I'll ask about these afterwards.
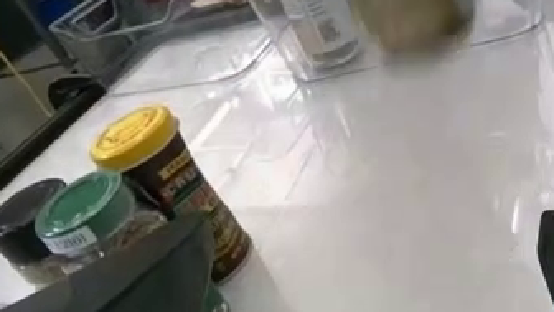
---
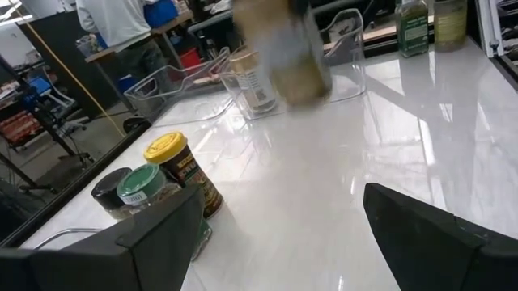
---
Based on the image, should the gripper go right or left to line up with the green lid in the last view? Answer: left
